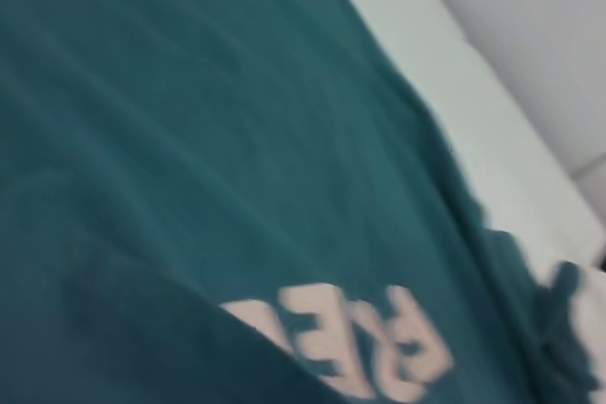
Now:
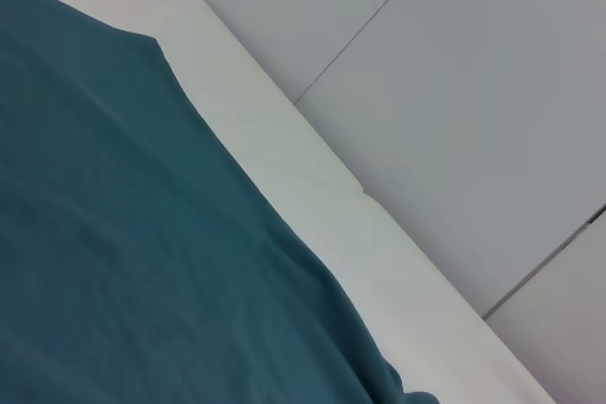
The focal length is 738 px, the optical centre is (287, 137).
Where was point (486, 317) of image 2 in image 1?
[578, 175]
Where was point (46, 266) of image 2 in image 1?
[170, 59]
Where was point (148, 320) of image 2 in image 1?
[258, 122]
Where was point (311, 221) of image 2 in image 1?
[413, 61]
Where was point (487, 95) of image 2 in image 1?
out of view
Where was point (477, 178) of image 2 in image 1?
[590, 38]
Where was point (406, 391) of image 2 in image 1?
[492, 228]
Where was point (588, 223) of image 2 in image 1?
out of view
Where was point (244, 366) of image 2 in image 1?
[341, 177]
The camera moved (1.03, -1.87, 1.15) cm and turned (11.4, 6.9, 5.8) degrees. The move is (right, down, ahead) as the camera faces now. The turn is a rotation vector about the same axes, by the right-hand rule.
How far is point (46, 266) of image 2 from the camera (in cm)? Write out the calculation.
Match in image 1: (170, 59)
Lens distortion: small
Corrected for the turn = (170, 59) rotated by (-11.4, -6.9, -5.8) degrees = (76, 223)
Disparity in y = 223 − 266 = -43 px
Pixels from centre = 223 − 137 = 86 px
Depth = (focal length × move down − pixels from centre × move ahead) ÷ disparity = (738 × (-1.87) − 86 × 1.15) ÷ (-43) = (-1380.06 − 98.9) ÷ (-43) = -1478.96 ÷ (-43) = 34.4 cm
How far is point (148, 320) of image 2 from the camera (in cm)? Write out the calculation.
Match in image 1: (258, 122)
Lens distortion: small
Corrected for the turn = (258, 122) rotated by (-11.4, -6.9, -5.8) degrees = (173, 279)
Disparity in y = 279 − 320 = -41 px
Pixels from centre = 279 − 137 = 142 px
Depth = (focal length × move down − pixels from centre × move ahead) ÷ disparity = (738 × (-1.87) − 142 × 1.15) ÷ (-41) = (-1380.06 − 163.3) ÷ (-41) = -1543.36 ÷ (-41) = 37.6 cm
